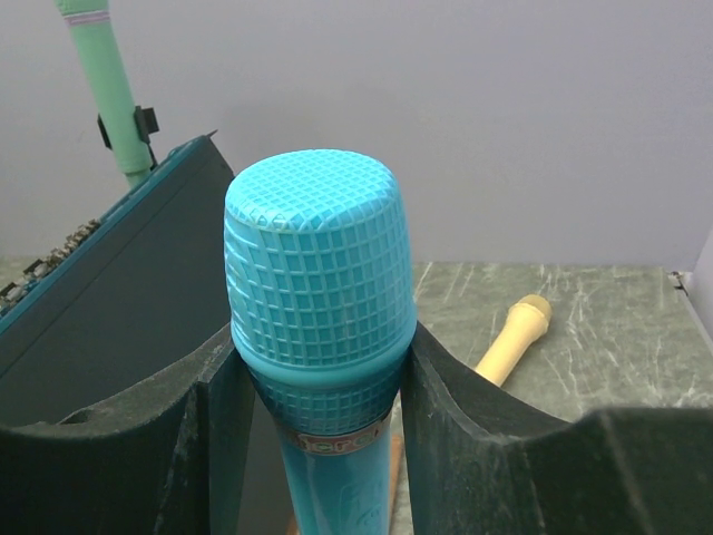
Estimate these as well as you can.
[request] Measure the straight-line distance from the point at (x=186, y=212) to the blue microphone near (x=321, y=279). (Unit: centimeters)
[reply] 34.7 centimeters
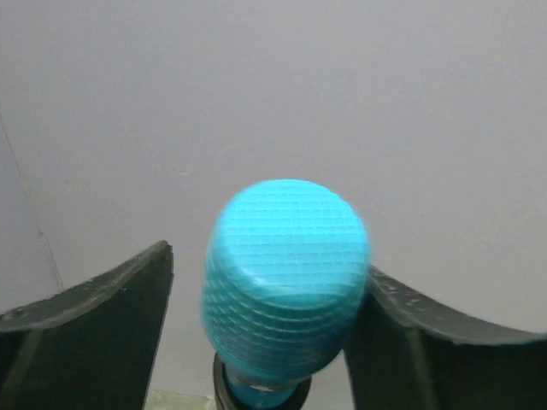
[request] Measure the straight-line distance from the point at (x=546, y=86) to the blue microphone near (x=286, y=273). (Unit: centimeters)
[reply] 24.6 centimeters
